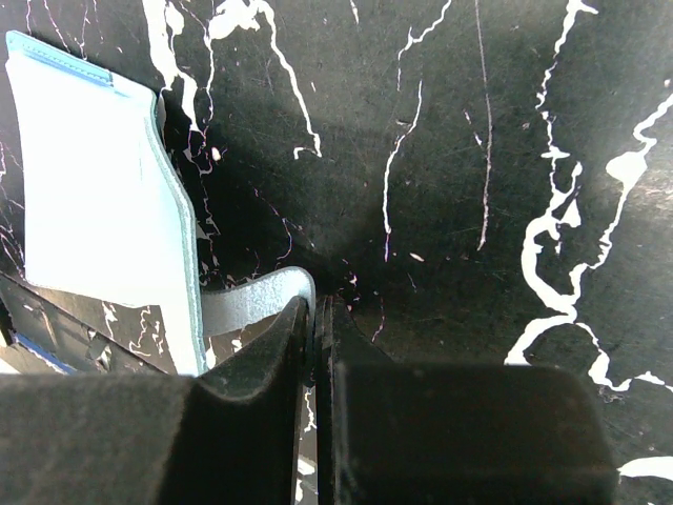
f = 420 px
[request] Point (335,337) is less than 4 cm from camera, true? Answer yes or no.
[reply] no
